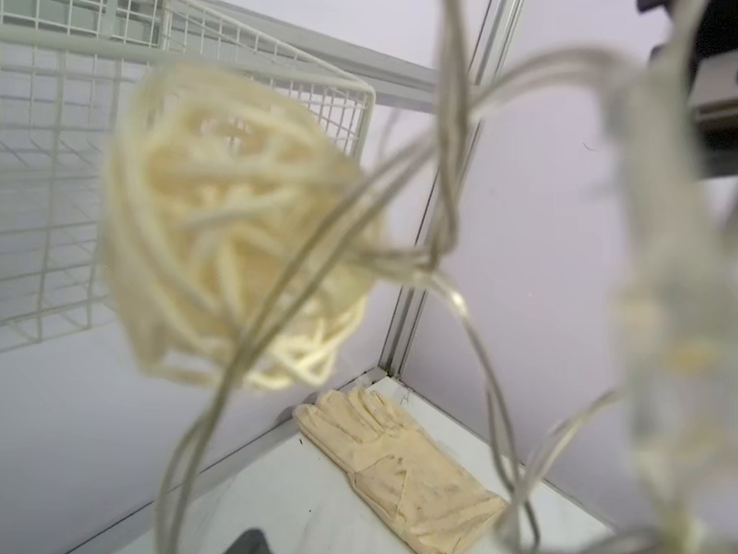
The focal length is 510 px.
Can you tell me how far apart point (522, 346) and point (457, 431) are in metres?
0.141

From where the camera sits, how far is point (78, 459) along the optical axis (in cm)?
44.0

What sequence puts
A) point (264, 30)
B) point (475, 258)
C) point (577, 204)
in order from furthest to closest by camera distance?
point (475, 258) → point (577, 204) → point (264, 30)

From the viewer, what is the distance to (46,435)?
0.412 meters

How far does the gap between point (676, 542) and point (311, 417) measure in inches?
22.49

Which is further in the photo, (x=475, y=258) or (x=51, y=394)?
(x=475, y=258)

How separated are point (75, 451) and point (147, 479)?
0.090 m

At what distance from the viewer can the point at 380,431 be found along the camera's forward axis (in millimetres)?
638

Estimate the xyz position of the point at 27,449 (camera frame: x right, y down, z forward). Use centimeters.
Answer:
(-22.4, 10.9, 40.4)

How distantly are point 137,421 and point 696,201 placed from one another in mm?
475

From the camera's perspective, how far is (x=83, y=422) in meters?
0.429

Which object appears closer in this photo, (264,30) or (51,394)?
(264,30)

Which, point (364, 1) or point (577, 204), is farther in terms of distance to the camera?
point (577, 204)

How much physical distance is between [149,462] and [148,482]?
0.074 ft

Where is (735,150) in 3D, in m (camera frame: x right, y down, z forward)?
(0.057, -0.019, 0.070)

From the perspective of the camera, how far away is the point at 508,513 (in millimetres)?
542

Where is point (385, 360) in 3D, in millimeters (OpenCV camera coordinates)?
(34, 120, 808)

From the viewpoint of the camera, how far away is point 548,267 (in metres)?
0.649

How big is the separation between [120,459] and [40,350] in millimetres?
136

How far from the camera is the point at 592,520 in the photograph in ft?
1.964

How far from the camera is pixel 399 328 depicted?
2.588ft

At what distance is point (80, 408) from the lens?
16.62 inches

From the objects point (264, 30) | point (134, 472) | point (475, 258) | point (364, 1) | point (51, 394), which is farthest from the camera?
point (475, 258)
